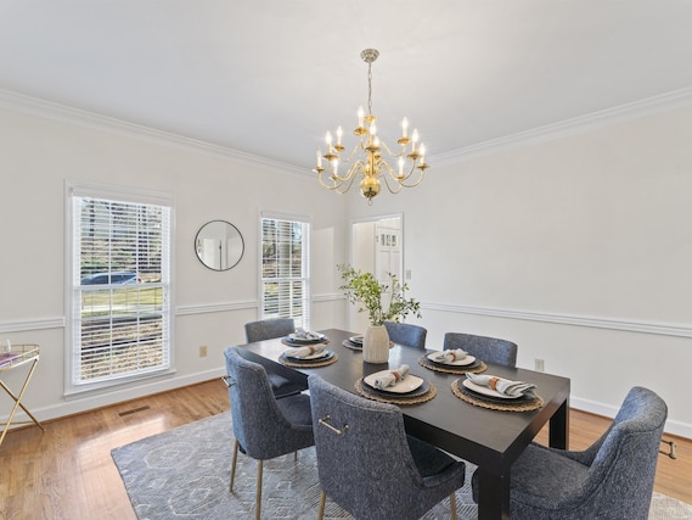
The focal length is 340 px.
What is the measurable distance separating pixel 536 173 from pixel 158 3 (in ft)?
11.2

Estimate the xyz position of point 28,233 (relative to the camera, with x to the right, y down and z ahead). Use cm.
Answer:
(-265, -22, 270)

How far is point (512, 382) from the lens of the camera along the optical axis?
155cm

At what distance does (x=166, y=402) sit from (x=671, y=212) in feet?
15.7

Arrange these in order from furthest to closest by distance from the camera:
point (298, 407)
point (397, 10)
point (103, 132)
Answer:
point (103, 132) → point (298, 407) → point (397, 10)

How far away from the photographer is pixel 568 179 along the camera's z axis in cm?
328

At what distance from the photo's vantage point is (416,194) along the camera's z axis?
444cm

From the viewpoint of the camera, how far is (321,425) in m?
1.41

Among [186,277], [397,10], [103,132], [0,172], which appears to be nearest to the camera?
[397,10]

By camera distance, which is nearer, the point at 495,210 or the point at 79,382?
the point at 79,382

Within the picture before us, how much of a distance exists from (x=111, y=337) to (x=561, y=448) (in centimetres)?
366

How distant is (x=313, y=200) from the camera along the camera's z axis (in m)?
4.88

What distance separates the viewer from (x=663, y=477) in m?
2.26

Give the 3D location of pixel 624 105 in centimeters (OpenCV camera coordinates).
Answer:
(232, -129, 289)

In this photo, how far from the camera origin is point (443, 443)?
1.30 meters

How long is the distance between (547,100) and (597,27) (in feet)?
2.94

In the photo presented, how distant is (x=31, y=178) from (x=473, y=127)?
3.98 meters

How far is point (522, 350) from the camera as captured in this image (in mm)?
3552

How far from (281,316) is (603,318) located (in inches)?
137

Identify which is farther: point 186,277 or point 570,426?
point 186,277

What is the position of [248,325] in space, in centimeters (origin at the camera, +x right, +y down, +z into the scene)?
(-85, 57, 289)

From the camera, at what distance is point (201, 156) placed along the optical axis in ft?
12.3

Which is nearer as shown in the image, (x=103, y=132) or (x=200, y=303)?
(x=103, y=132)
